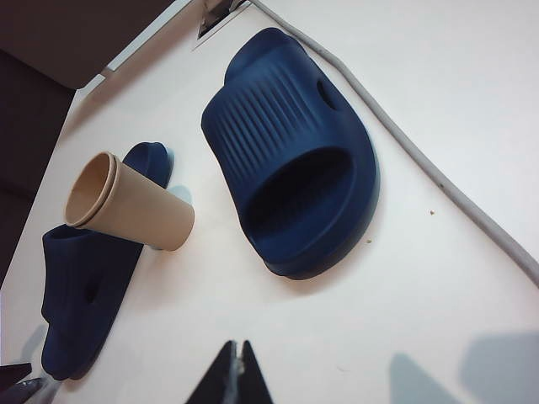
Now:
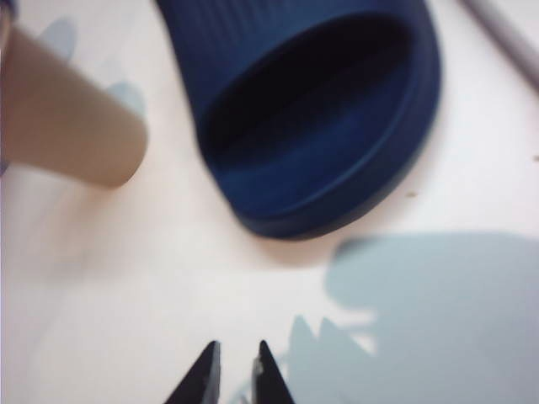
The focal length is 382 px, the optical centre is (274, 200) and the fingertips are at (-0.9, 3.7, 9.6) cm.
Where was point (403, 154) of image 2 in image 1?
[357, 217]
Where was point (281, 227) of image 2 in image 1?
[291, 267]
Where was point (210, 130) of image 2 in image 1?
[247, 217]
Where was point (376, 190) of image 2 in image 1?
[344, 239]
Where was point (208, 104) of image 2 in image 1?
[244, 202]
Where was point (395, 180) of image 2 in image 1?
[355, 232]
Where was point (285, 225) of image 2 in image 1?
[292, 265]
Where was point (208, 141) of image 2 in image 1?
[246, 223]
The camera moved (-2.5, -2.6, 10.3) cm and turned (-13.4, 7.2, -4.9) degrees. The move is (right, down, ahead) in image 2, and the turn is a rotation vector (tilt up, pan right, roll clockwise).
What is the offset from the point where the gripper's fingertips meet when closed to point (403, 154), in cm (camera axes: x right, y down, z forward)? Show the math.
Match in image 1: (357, 217)
Lens distortion: small
With the camera's turn undone = (357, 217) rotated by (13.4, -7.2, 4.9) degrees = (311, 132)
Disparity in x = 311 - 403 = -92 px
Pixels from centre = 311 - 274 = 37 px
Depth = (focal length × move right - pixels from centre × move ahead) / disparity = (382 × (-2.5) - 37 × 10.3) / (-92) = (-955 - 381.1) / (-92) = -1336.1 / (-92) = 14.5 cm
Right of the camera = (x - centre x) × depth / focal length = (403 - 274) × 14.5 / 382 = 4.9 cm
Down from the camera = (y - centre y) × depth / focal length = (154 - 200) × 14.5 / 382 = -1.7 cm
Offset = (right, down, depth) - fingertips = (4.9, -1.7, 14.5) - (-0.9, 3.7, 9.6) = (5.8, -5.4, 4.9) cm
Would closing now pinch that exact spot? no
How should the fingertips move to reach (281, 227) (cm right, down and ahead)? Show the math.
Match in image 1: (291, 267)
Lens distortion: small
With the camera's turn undone = (291, 267) rotated by (13.4, -7.2, 4.9) degrees = (241, 176)
Disparity in y = 176 - 227 = -51 px
Pixels from centre = 176 - 200 = -24 px
Depth = (focal length × move down - pixels from centre × move ahead) / disparity = (382 × (-2.6) - (-24) × 10.3) / (-51) = (-993.2 - (-247.2)) / (-51) = -746 / (-51) = 14.6 cm
Right of the camera = (x - centre x) × depth / focal length = (281 - 274) × 14.6 / 382 = 0.3 cm
Down from the camera = (y - centre y) × depth / focal length = (227 - 200) × 14.6 / 382 = 1.0 cm
Offset = (right, down, depth) - fingertips = (0.3, 1.0, 14.6) - (-0.9, 3.7, 9.6) = (1.2, -2.7, 5.0) cm
Would closing now pinch that exact spot? no
